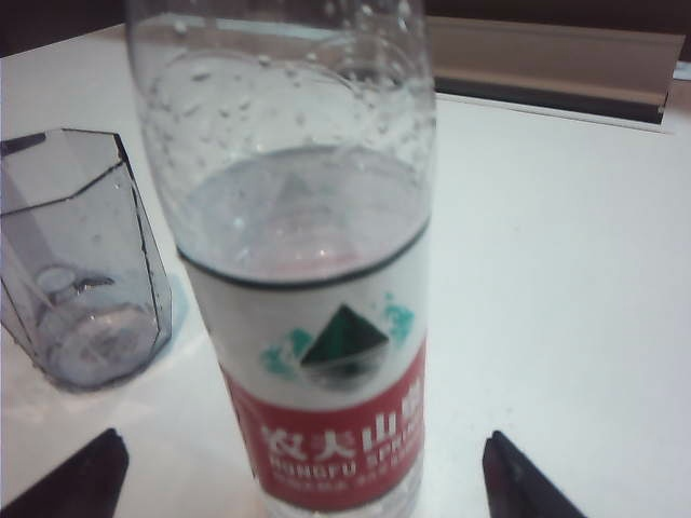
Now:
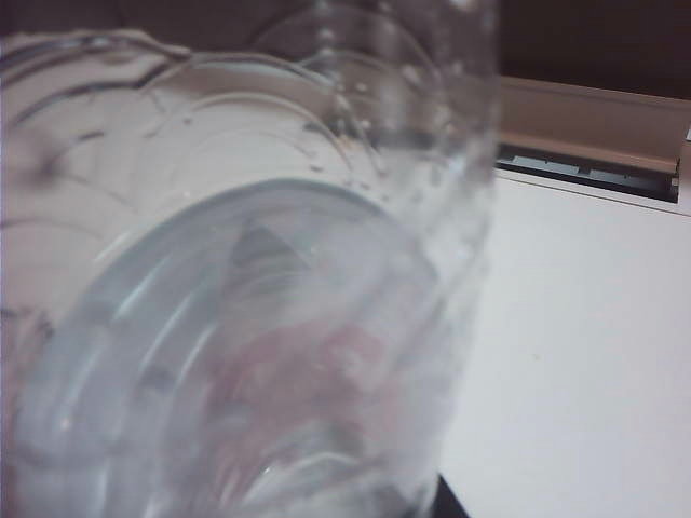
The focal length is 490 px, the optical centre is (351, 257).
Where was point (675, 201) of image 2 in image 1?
[659, 122]
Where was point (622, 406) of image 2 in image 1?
[589, 259]
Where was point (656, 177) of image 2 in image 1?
[646, 107]
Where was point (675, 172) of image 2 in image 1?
[663, 103]
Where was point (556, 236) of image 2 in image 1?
[546, 150]
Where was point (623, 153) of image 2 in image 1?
[615, 90]
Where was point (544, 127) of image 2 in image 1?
[543, 70]
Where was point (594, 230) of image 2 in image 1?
[581, 145]
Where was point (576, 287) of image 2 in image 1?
[559, 184]
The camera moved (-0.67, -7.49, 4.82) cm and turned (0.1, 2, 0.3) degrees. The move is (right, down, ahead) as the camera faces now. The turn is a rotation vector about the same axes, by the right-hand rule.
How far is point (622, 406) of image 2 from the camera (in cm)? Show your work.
In image 1: (589, 259)
Lens distortion: small
Without the rotation = (589, 259) rotated by (-0.1, -2, -0.3) degrees = (568, 259)
Shift in y = 259 − 406 = -147 px
Pixels from centre = 259 − 257 = 2 px
Depth = (focal length × move down − pixels from centre × move ahead) / shift = (490 × (-7.49) − 2 × 4.82) / (-147) = (-3670.1 − 9.64) / (-147) = -3679.74 / (-147) = 25.0 cm
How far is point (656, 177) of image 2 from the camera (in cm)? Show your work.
In image 1: (646, 107)
Lens distortion: small
Without the rotation = (646, 107) rotated by (-0.1, -2, -0.3) degrees = (622, 109)
Shift in y = 109 − 177 = -68 px
Pixels from centre = 109 − 257 = -148 px
Depth = (focal length × move down − pixels from centre × move ahead) / shift = (490 × (-7.49) − (-148) × 4.82) / (-68) = (-3670.1 − (-713.36)) / (-68) = -2956.74 / (-68) = 43.5 cm
